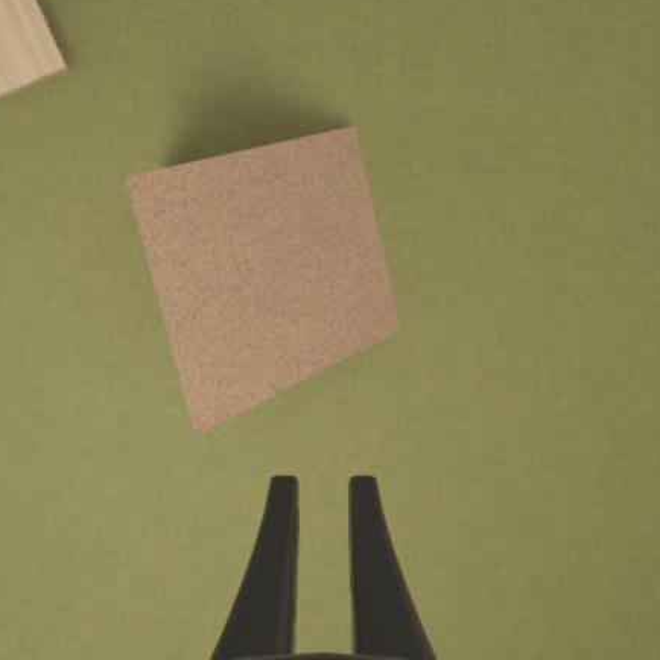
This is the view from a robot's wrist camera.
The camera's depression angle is 78 degrees.
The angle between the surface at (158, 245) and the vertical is 46 degrees.
